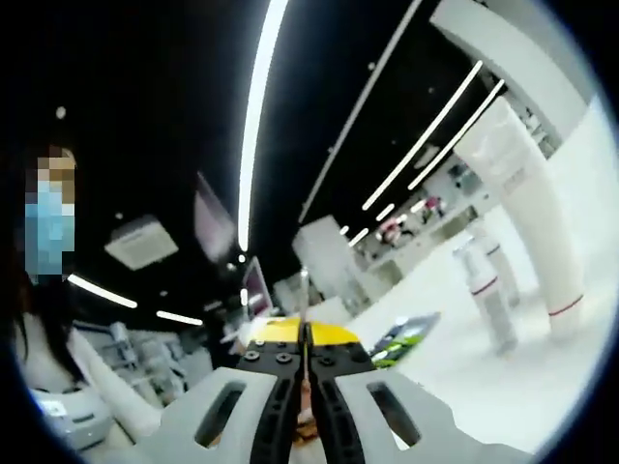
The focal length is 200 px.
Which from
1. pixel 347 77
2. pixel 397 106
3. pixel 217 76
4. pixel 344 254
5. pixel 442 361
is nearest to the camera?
pixel 442 361

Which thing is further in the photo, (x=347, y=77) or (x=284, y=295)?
(x=284, y=295)

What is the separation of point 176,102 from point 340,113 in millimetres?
2198

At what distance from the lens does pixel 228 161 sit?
2448 mm

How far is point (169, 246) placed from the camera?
272.6cm

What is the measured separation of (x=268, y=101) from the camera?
2.027 metres

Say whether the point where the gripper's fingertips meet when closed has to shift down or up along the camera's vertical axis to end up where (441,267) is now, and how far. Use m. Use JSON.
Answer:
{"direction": "down", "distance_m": 0.062}

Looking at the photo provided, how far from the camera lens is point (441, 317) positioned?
0.929 ft

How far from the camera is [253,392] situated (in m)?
0.049

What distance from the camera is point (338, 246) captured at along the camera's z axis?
480.1 centimetres

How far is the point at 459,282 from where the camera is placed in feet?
1.172

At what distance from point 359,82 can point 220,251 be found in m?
2.675

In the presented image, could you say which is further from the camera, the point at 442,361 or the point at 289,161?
the point at 289,161

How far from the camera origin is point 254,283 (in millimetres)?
931

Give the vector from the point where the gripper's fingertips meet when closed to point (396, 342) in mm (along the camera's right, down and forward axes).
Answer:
(148, 143, 183)

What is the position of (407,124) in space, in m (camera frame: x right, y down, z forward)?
(1.929, -2.130, 3.253)

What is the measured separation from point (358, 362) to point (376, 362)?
28.6 cm

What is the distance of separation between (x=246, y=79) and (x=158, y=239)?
7.943 ft

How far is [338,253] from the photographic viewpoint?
4693 millimetres

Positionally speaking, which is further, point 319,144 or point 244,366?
point 319,144

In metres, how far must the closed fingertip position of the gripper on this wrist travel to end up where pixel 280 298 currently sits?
5.384

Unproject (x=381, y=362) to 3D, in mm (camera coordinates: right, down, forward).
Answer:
(118, 209, 270)

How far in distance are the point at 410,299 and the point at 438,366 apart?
1.267ft

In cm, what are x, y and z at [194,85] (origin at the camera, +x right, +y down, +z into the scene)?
(-108.9, -142.3, 136.4)

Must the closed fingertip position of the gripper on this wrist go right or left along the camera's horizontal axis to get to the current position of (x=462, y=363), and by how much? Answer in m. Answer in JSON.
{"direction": "right", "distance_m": 0.153}

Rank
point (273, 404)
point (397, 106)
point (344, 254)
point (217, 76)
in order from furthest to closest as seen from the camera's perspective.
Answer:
1. point (344, 254)
2. point (397, 106)
3. point (217, 76)
4. point (273, 404)

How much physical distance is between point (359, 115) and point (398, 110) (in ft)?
2.782
